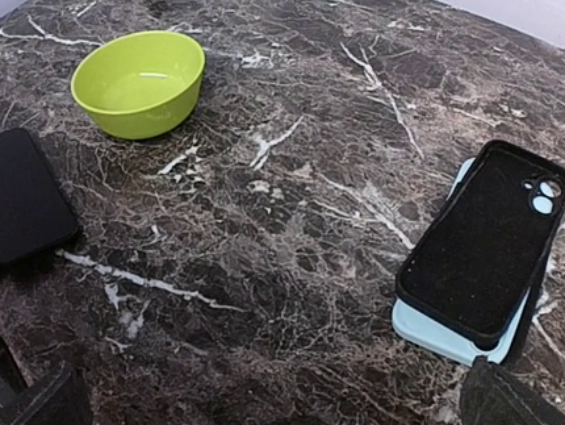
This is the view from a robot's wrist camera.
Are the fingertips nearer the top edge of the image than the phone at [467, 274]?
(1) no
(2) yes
1
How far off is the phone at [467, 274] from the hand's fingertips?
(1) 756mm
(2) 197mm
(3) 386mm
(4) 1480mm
2
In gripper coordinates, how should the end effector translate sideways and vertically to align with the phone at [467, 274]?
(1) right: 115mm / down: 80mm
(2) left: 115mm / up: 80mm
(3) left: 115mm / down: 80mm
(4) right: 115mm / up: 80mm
1
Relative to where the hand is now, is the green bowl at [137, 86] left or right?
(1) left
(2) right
1
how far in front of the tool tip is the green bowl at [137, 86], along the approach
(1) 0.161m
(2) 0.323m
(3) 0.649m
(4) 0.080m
2
